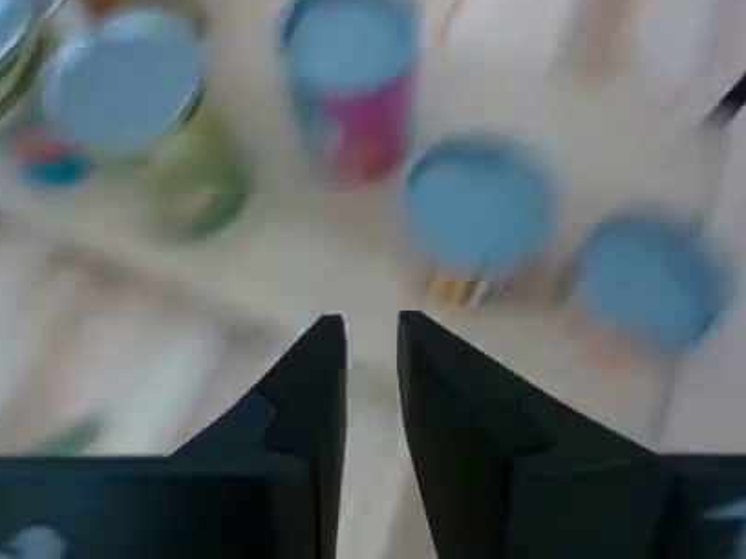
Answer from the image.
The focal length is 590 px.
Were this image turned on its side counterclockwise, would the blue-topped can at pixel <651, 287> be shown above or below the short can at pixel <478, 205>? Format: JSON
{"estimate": "above"}
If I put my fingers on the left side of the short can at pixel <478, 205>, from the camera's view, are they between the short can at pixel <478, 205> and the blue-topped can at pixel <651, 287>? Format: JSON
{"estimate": "no"}
